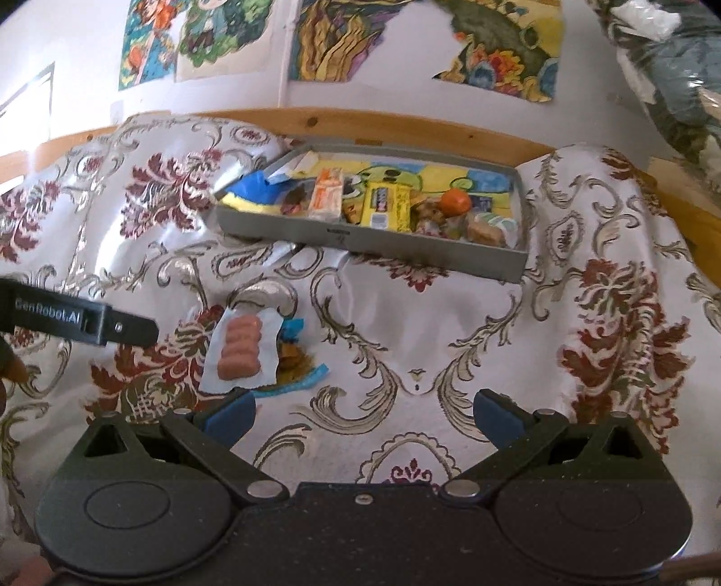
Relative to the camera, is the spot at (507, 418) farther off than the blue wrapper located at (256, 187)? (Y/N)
N

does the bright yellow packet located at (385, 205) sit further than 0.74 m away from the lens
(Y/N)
N

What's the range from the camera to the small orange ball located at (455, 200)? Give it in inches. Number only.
13.7

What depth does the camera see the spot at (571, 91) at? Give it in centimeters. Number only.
46.3

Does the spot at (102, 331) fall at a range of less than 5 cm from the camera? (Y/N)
N

